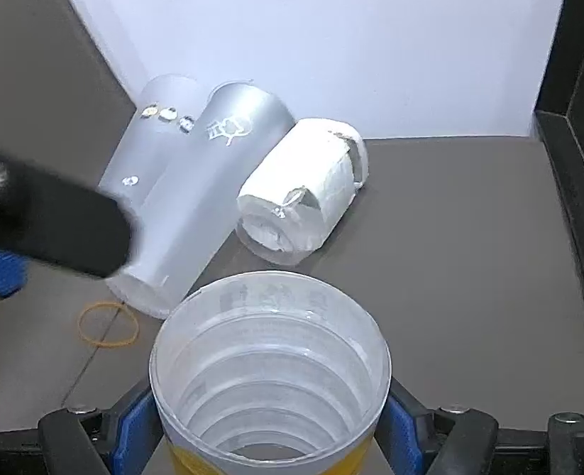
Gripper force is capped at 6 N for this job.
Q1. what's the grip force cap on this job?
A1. The grip force cap is 6 N.

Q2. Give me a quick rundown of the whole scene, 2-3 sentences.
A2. A translucent, ringed cup-like object is at the gripper in the foreground, above a grey surface. Behind it lie two long pale cylinders and a shorter white one that looks wrapped in clear plastic. There's a thin orange loop on the left and a pale wall-like surface at the back.

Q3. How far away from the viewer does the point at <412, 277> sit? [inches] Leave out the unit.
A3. 14.3

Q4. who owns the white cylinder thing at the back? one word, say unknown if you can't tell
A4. Unknown

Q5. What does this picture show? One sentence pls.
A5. A close-up gripper view of a translucent cup-like object, with several pale cylindrical items lying on a grey surface behind it.

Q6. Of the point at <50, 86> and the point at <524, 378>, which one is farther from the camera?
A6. point at <50, 86>

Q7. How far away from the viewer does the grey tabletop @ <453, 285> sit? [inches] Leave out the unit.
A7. 14.1

